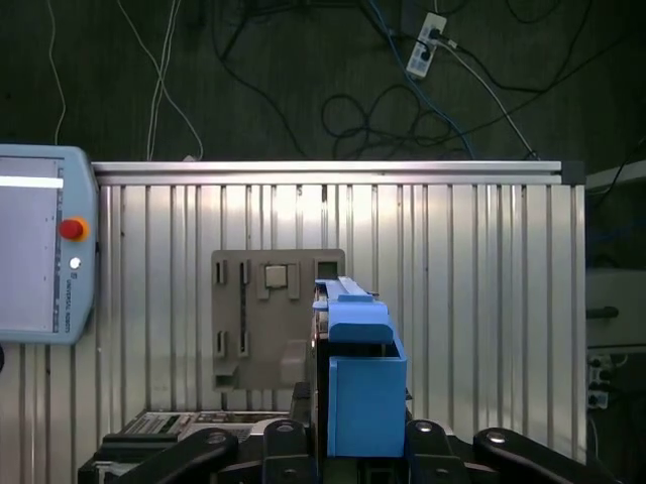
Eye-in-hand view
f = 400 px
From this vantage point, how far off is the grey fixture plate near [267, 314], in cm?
about 62 centimetres

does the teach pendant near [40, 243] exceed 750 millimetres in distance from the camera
no

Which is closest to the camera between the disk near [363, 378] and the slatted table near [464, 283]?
the disk

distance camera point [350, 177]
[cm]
about 64 centimetres

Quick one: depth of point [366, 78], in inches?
about 58 inches

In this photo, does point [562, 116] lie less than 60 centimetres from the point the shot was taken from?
no

